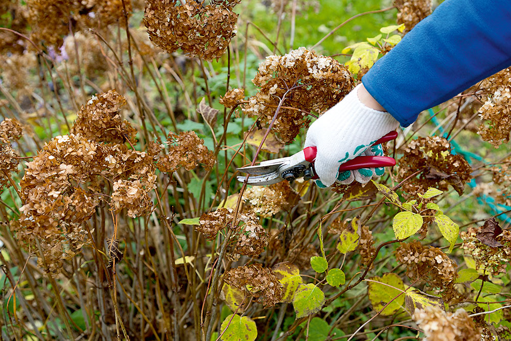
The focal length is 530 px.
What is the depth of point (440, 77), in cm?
66.8
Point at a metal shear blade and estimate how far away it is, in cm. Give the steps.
Location: (264, 167)
Edges: (236, 169), (288, 161)
Size in the image = sqrt((288 - 236)**2 + (169 - 161)**2) = 53 px
Actual size ~ 7.0 cm
Depth = focal length * actual size / size in the image = 530 * 7.0 / 53 = 70.0 cm
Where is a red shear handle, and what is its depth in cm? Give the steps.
Location: (358, 159)
Edges: (305, 159), (391, 157)
Size in the image = sqrt((391 - 305)**2 + (159 - 157)**2) = 86 px
Actual size ~ 11.3 cm
Depth = focal length * actual size / size in the image = 530 * 11.3 / 86 = 69.6 cm
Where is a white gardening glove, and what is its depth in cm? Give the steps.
Location: (348, 139)
Edges: (318, 185), (368, 107)
Size in the image = sqrt((368 - 318)**2 + (185 - 107)**2) = 93 px
Actual size ~ 12.2 cm
Depth = focal length * actual size / size in the image = 530 * 12.2 / 93 = 69.5 cm
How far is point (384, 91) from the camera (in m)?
0.68
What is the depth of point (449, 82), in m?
0.67
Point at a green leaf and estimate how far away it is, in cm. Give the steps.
Location: (386, 293)
Edges: (386, 273), (386, 315)
Size in the image = 315 - 273 = 42 px
Actual size ~ 5.8 cm
Depth = focal length * actual size / size in the image = 530 * 5.8 / 42 = 73.2 cm
